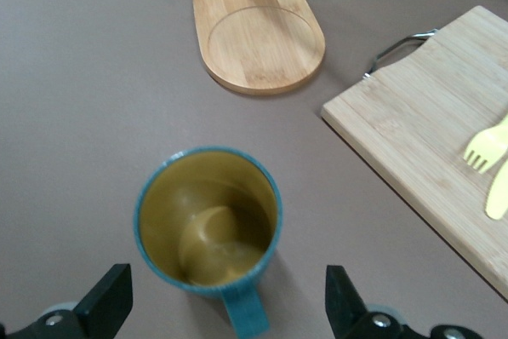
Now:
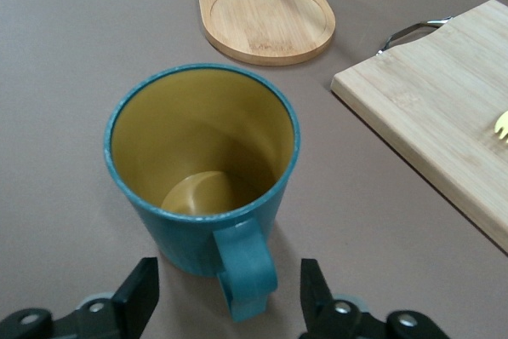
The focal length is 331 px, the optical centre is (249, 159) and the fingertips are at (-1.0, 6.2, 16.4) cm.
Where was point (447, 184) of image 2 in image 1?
[421, 207]
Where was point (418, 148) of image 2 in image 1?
[396, 175]
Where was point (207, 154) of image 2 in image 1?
[213, 195]
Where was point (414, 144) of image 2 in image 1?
[393, 171]
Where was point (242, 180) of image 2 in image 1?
[245, 212]
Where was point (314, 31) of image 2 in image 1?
[305, 56]
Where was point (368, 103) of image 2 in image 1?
[353, 133]
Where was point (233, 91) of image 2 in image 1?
[228, 164]
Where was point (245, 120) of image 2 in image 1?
[241, 179]
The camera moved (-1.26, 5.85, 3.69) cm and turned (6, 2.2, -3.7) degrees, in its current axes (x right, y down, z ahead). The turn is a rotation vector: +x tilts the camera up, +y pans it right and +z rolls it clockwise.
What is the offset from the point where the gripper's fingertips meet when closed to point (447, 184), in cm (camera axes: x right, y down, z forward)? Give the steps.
In image 1: (421, 207)
Lens distortion: small
Corrected for the turn = (421, 207) rotated by (-6, -2.2, 3.7) degrees = (404, 253)
Disparity in y = 253 − 184 = 69 px
Pixels from centre = 253 − 159 = 94 px
Depth = (focal length × move down − pixels from centre × move ahead) / disparity = (331 × 5.85 − 94 × 3.69) / 69 = (1936.35 − 346.86) / 69 = 1589.49 / 69 = 23.0 cm
Right of the camera = (x − centre x) × depth / focal length = (447 − 249) × 23.0 / 331 = 13.8 cm
Down from the camera = (y − centre y) × depth / focal length = (184 − 159) × 23.0 / 331 = 1.7 cm
From the fingertips = (right, down, depth) − fingertips = (13.8, 1.7, 23.0) − (-1.0, 6.2, 16.4) = (14.8, -4.5, 6.6) cm
Between the fingers? no
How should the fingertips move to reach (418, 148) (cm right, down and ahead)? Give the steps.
In image 1: (396, 175)
Lens distortion: small
Corrected for the turn = (396, 175) rotated by (-6, -2.2, 3.7) degrees = (380, 219)
Disparity in y = 219 − 148 = 71 px
Pixels from centre = 219 − 159 = 60 px
Depth = (focal length × move down − pixels from centre × move ahead) / disparity = (331 × 5.85 − 60 × 3.69) / 71 = (1936.35 − 221.4) / 71 = 1714.95 / 71 = 24.2 cm
Right of the camera = (x − centre x) × depth / focal length = (418 − 249) × 24.2 / 331 = 12.4 cm
Down from the camera = (y − centre y) × depth / focal length = (148 − 159) × 24.2 / 331 = -0.8 cm
From the fingertips = (right, down, depth) − fingertips = (12.4, -0.8, 24.2) − (-1.0, 6.2, 16.4) = (13.4, -7.0, 7.8) cm
Between the fingers? no
